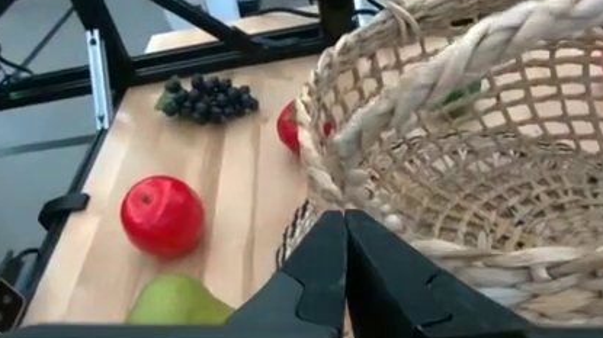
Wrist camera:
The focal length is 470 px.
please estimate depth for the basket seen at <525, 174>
about 0.466 m
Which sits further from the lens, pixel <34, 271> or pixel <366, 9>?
pixel <366, 9>
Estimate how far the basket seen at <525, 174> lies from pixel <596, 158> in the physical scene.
about 0.066 m
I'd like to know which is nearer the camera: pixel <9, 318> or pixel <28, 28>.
pixel <9, 318>
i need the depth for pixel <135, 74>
about 0.750 m
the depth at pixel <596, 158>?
about 0.454 m
